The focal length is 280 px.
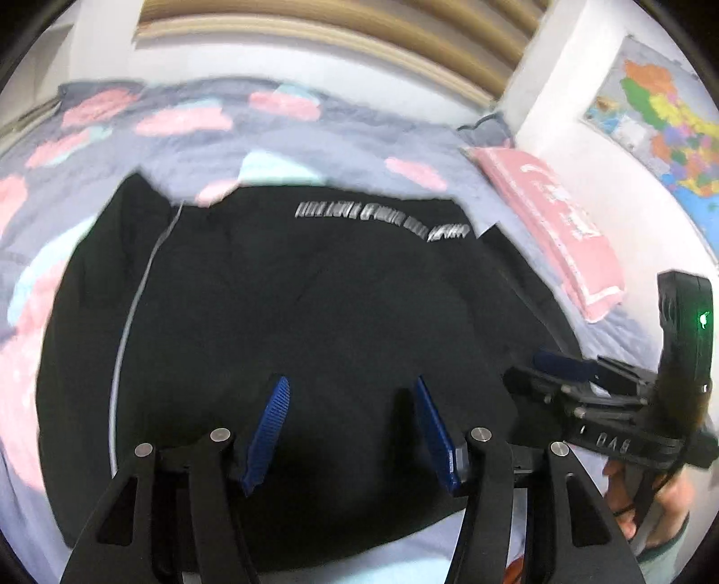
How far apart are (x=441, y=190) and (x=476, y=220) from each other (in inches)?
4.10

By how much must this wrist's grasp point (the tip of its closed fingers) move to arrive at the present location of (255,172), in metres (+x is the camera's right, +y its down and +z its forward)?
(-0.149, -0.239, 0.243)

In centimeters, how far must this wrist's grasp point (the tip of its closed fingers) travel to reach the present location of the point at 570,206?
87.6

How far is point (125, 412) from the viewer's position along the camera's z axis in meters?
0.109

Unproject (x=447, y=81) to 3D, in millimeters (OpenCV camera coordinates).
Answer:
(363, -860, 762)

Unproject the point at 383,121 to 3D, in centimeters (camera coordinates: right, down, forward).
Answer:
(10.0, -60.1, 76.3)

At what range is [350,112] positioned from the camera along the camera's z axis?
0.724 metres

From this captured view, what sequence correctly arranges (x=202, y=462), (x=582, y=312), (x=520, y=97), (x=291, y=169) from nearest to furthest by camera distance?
(x=202, y=462)
(x=291, y=169)
(x=582, y=312)
(x=520, y=97)

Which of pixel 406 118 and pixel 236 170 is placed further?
pixel 406 118

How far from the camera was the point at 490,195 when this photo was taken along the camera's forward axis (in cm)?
69.5

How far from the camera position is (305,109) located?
0.649m

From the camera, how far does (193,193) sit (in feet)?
0.978

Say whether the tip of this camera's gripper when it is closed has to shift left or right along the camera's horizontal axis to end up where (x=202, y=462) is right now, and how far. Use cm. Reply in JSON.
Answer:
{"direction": "left", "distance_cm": 4.1}

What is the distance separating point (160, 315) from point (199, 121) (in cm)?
51.1

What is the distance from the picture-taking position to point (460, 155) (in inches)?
32.61

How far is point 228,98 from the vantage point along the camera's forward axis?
55.2cm

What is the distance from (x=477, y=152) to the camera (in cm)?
79.7

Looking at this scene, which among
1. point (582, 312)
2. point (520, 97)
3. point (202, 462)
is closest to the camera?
point (202, 462)

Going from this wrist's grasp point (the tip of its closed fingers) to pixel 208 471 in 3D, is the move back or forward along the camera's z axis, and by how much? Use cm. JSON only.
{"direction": "back", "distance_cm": 7.3}

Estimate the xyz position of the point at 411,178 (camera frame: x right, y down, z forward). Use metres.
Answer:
(0.127, -0.277, 0.552)

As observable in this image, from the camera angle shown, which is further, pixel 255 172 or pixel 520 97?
pixel 520 97

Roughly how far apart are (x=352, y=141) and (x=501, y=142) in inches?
25.95

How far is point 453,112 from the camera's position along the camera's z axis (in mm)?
905

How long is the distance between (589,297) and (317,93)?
1.006 metres

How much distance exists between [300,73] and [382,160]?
52.6 cm

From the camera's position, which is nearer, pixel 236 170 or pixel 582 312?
pixel 236 170

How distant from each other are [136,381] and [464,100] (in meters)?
1.300
